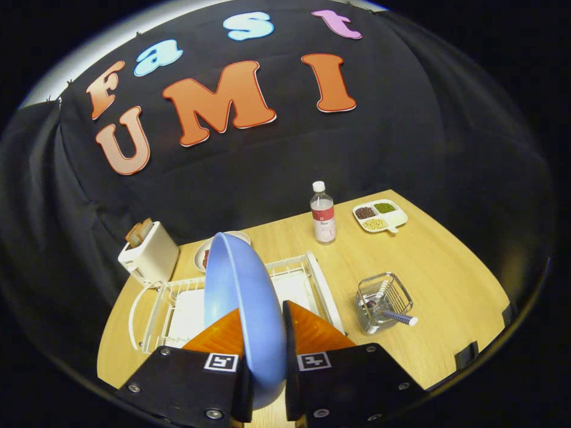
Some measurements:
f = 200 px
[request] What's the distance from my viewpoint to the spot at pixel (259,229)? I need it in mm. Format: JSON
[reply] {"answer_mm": 710}
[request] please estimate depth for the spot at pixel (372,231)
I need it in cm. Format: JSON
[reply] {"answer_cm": 52}
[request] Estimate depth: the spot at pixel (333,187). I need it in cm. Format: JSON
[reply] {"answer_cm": 73}
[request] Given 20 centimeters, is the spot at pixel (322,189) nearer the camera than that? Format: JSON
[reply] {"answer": false}
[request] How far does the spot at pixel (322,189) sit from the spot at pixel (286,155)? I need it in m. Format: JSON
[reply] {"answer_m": 0.26}
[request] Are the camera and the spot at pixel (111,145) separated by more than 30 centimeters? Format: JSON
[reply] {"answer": true}
